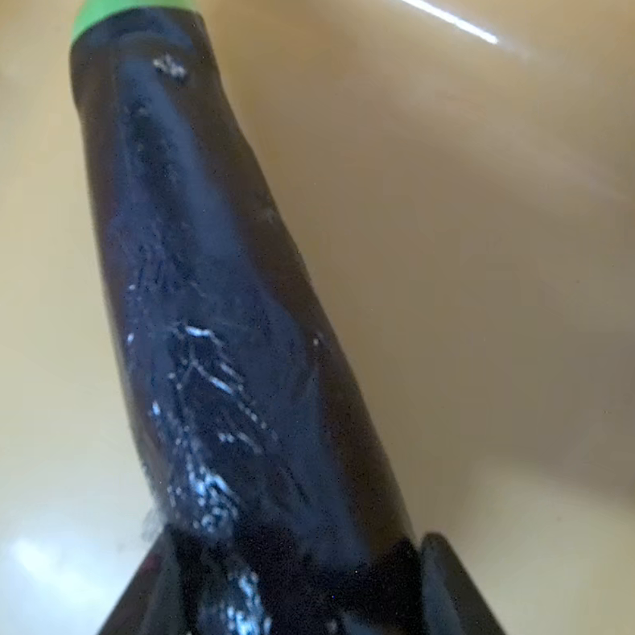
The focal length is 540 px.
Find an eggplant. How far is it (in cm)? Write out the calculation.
Location: (227, 307)
Edge pixels: (120, 367), (322, 308)
Size in pixels = √((322 - 120)² + (367 - 308)²) = 210 px
Physical size ≈ 3.2 cm
Depth = focal length × physical size / size in pixels = 540 × 3.2 / 210 = 8.2 cm
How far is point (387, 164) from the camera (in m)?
0.120
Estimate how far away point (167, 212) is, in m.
0.085
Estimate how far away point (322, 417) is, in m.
0.078
